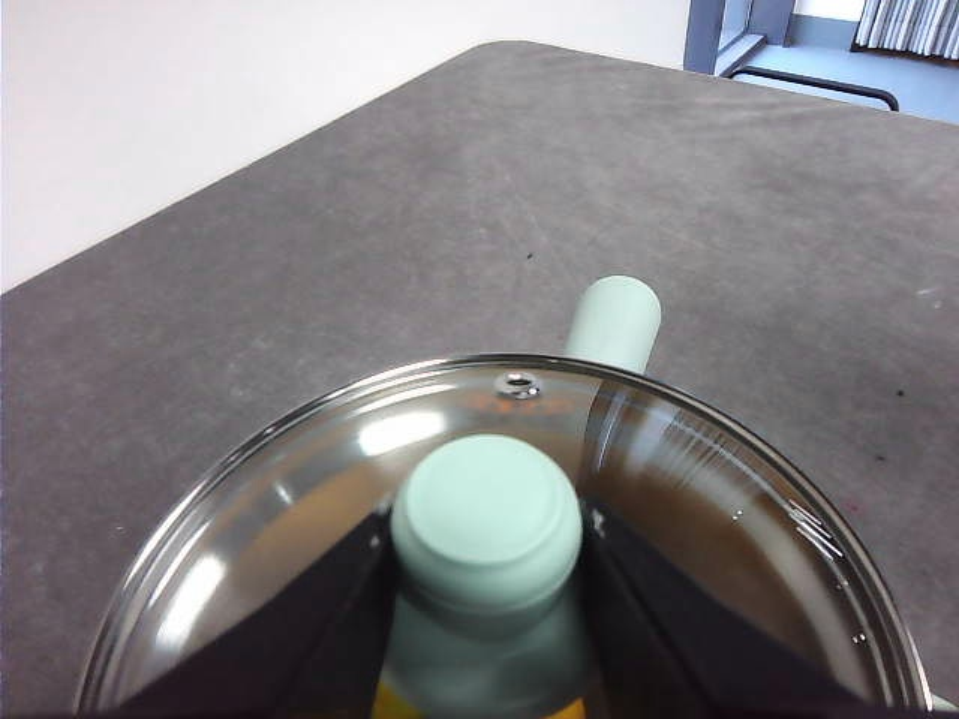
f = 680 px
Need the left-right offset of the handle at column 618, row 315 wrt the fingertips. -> right 1.7 in
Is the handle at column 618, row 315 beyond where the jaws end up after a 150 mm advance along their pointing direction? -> no
